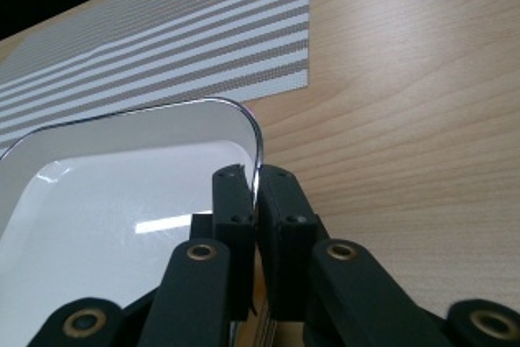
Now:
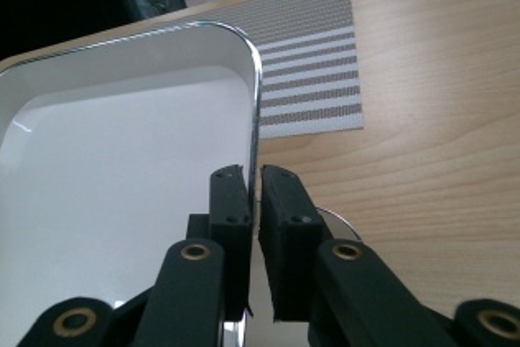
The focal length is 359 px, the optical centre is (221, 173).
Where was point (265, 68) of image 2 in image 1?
[215, 31]
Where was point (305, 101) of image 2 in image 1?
[250, 63]
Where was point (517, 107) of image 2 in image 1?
[475, 43]
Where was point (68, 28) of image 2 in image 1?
[47, 12]
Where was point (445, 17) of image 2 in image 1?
out of view
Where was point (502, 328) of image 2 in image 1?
on the gripper
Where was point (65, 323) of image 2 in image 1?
on the gripper
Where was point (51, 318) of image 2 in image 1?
on the gripper
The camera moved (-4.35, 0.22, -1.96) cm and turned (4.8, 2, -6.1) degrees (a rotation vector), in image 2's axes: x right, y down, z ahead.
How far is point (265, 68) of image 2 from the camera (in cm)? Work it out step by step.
In image 1: (215, 31)
Lens distortion: small
Corrected for the turn = (215, 31) rotated by (-4.8, -2, 6.1) degrees = (216, 64)
Shift in x = 216 - 265 = -49 px
Pixels from centre = 216 - 221 = -5 px
Depth = (focal length * move right - pixels from centre * move ahead) / shift = (359 * (-4.35) - (-5) * (-1.96)) / (-49) = (-1561.65 - 9.8) / (-49) = -1571.45 / (-49) = 32.1 cm
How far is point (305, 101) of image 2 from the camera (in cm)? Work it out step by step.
In image 1: (250, 63)
Lens distortion: small
Corrected for the turn = (250, 63) rotated by (-4.8, -2, 6.1) degrees = (247, 98)
Shift in x = 247 - 305 = -58 px
Pixels from centre = 247 - 221 = 26 px
Depth = (focal length * move right - pixels from centre * move ahead) / shift = (359 * (-4.35) - 26 * (-1.96)) / (-58) = (-1561.65 - (-50.96)) / (-58) = -1510.69 / (-58) = 26.0 cm
